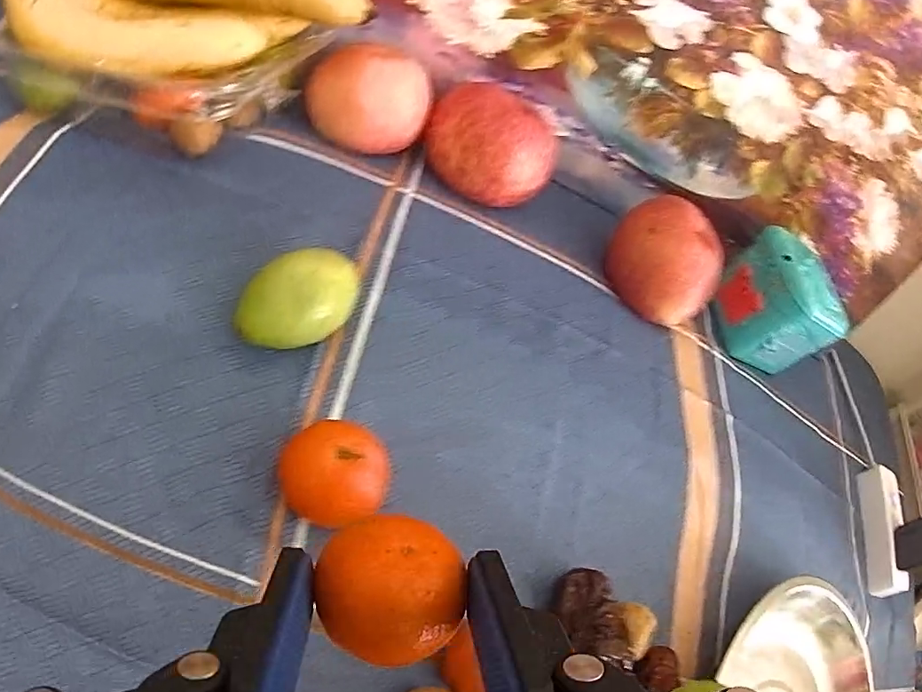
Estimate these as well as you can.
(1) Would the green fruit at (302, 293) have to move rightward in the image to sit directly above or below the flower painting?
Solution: Yes
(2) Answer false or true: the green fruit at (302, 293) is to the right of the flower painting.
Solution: False
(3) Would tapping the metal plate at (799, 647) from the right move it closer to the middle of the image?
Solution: Yes
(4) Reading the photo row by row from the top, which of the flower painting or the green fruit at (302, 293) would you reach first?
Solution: The flower painting
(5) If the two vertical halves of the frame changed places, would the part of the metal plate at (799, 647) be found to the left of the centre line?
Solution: Yes
